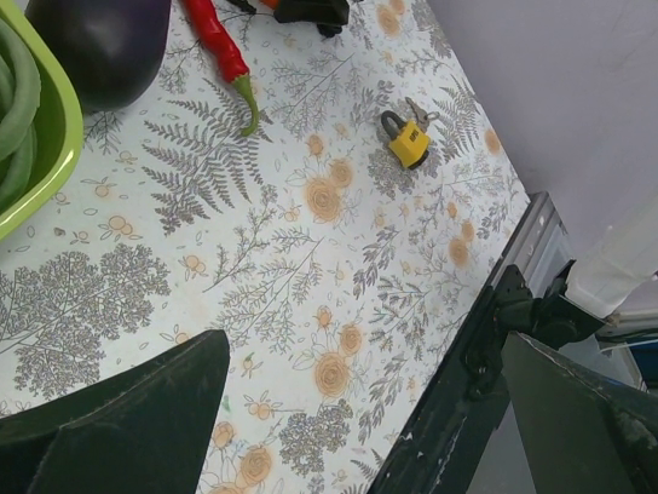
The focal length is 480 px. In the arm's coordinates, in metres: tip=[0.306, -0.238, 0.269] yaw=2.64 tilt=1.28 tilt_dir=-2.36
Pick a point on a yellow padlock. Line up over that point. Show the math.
Yellow padlock: pixel (410, 142)
Going straight down, the gripper lands at: (120, 383)
Offset right in the image ≈ 0.255 m
Offset up in the image ≈ 0.284 m
Image right, in the arm's axes = (cos(yaw), sin(yaw)) = (cos(2.64), sin(2.64)) = (-0.877, 0.481)
Image up, in the arm's axes = (-sin(yaw), cos(yaw)) = (-0.481, -0.877)
Move = offset right * image right + offset up * image up = 0.255 * (-0.877, 0.481) + 0.284 * (-0.481, -0.877) = (-0.360, -0.126) m
Goal = tip + move = (0.306, -0.238) + (-0.360, -0.126) = (-0.054, -0.364) m
Distance to move = sqrt((-0.360)^2 + (-0.126)^2) = 0.381 m
Lined up before moving (within 0.02 m)? 0.381 >= 0.02, so no
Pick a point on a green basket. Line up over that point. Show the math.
Green basket: pixel (58, 116)
Going straight down, the gripper lands at: (120, 383)
Offset right in the image ≈ -0.075 m
Offset up in the image ≈ 0.132 m
Image right, in the arm's axes = (cos(yaw), sin(yaw)) = (cos(2.64), sin(2.64)) = (-0.877, 0.481)
Image up, in the arm's axes = (-sin(yaw), cos(yaw)) = (-0.481, -0.877)
Move = offset right * image right + offset up * image up = -0.075 * (-0.877, 0.481) + 0.132 * (-0.481, -0.877) = (0.002, -0.152) m
Goal = tip + move = (0.306, -0.238) + (0.002, -0.152) = (0.308, -0.390) m
Distance to move = sqrt(0.002^2 + (-0.152)^2) = 0.152 m
Lined up before moving (within 0.02 m)? 0.152 >= 0.02, so no
